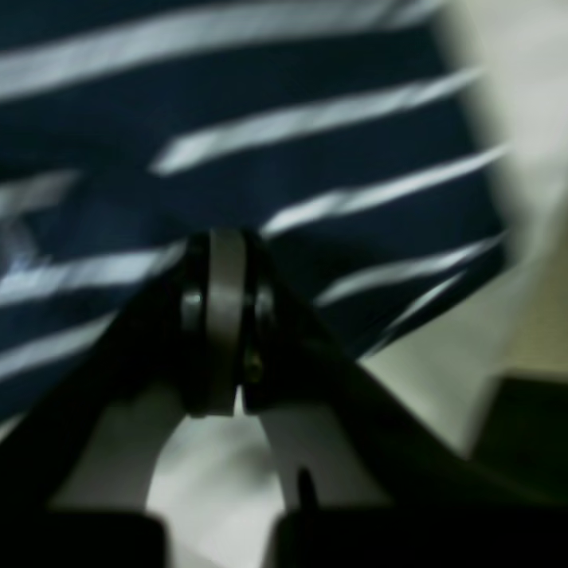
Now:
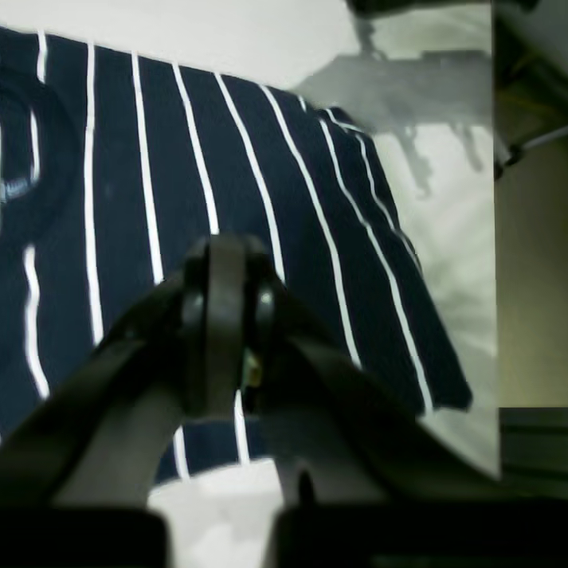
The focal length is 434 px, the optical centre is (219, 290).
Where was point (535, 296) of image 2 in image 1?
out of view
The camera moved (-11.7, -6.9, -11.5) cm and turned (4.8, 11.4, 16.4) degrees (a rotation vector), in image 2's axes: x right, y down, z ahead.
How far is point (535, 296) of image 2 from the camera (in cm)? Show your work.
In image 1: out of view, so can't triangulate
Depth ≈ 131.1 cm
